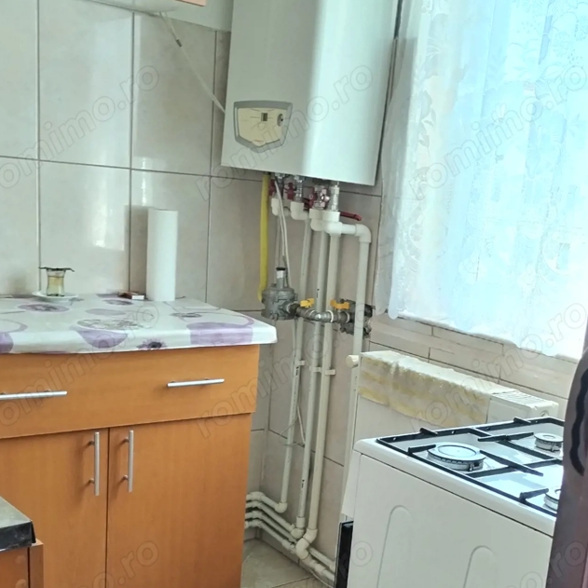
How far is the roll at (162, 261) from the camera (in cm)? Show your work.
Edges: (162, 209), (160, 302)
Actual size ~ 26.2 cm
Size in pixels = sqrt((162 - 160)**2 + (302 - 209)**2) = 93 px
Focal length ~ 930 px
Distance = focal length * actual size / size in pixels = 930 * 26.2 / 93 = 262.0 cm
